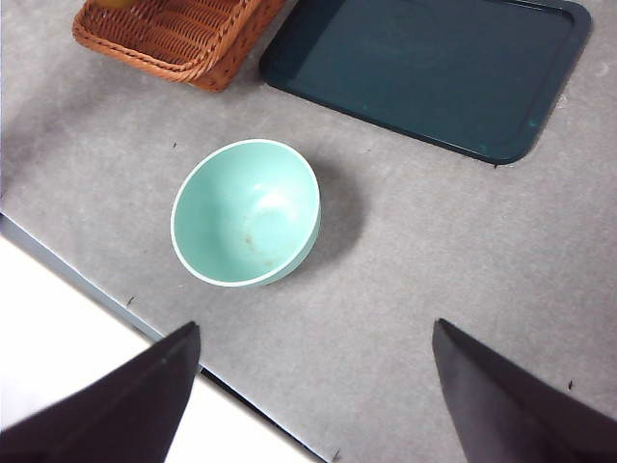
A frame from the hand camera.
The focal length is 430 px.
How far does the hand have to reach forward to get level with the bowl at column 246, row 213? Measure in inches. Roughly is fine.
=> 10 in
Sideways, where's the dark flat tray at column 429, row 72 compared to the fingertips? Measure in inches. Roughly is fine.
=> 4 in to the right
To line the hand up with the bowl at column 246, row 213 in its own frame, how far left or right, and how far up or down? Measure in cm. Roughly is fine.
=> 6 cm to the left and 5 cm down
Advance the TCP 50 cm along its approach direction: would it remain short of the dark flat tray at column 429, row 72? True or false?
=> false
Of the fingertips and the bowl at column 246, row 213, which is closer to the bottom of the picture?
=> the fingertips
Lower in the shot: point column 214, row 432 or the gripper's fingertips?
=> point column 214, row 432
